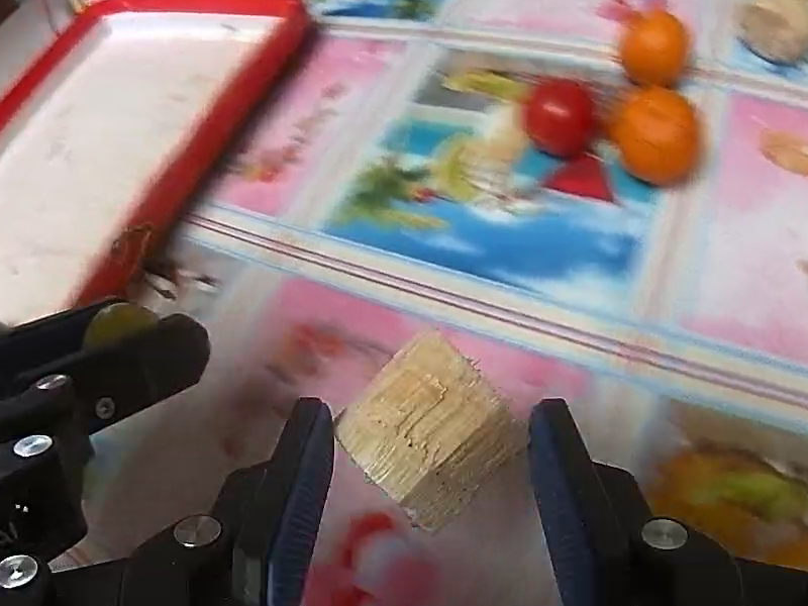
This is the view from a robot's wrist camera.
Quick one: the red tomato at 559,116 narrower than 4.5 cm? yes
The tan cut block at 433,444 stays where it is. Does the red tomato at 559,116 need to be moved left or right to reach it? left
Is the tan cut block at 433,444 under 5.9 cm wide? yes
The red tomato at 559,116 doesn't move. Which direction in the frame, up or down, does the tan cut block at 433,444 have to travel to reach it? up
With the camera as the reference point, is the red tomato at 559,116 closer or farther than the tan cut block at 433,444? farther
